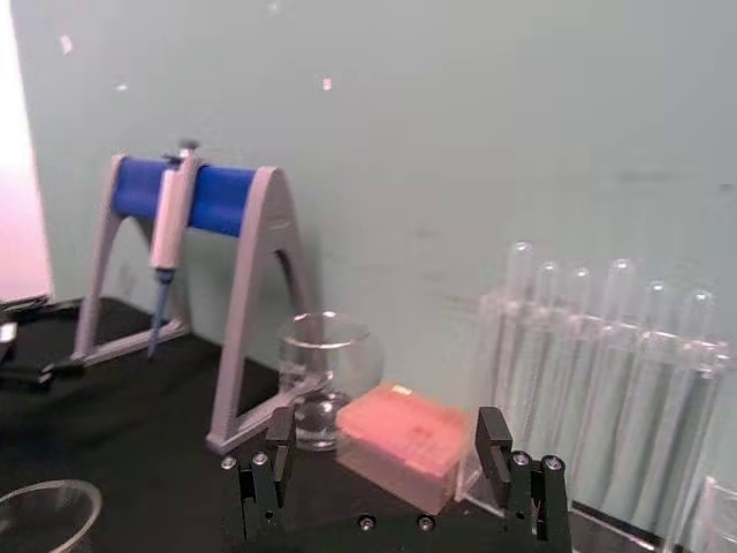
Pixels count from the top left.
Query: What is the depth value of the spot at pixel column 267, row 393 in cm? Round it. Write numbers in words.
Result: Fifty-five centimetres.
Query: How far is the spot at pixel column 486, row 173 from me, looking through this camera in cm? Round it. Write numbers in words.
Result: Forty centimetres.
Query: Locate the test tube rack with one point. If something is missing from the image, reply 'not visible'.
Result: column 576, row 398
